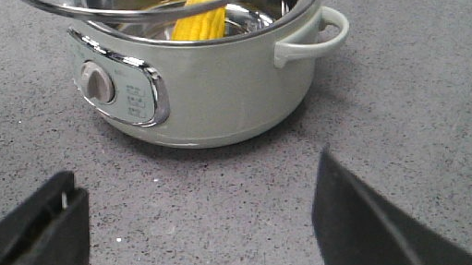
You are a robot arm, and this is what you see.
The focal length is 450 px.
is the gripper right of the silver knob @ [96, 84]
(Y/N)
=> Y
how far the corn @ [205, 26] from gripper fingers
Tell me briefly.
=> Straight-line range from the fingertips to the corn @ [205, 26]: 32.7 centimetres.
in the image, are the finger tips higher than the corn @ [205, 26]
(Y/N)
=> N.
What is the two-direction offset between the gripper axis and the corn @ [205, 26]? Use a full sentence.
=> The in-plane displacement from the gripper axis to the corn @ [205, 26] amounts to 1.0 centimetres right and 3.7 centimetres down.
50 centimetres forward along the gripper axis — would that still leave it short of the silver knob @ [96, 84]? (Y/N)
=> N
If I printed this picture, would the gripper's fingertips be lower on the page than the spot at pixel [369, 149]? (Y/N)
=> Y.
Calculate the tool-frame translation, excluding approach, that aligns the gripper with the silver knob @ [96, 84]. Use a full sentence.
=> To line the gripper up with the silver knob @ [96, 84] in its own frame, it should move 8.3 centimetres left and 7.0 centimetres down.
